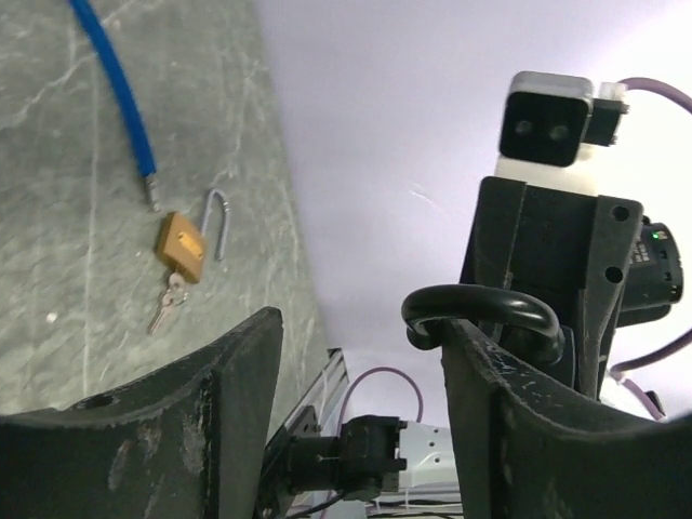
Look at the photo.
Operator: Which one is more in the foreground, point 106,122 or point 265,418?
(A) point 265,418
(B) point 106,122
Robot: (A) point 265,418
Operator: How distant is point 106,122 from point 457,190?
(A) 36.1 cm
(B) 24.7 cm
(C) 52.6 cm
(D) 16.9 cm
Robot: (C) 52.6 cm
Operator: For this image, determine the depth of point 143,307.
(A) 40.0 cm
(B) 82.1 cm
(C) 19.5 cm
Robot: (A) 40.0 cm
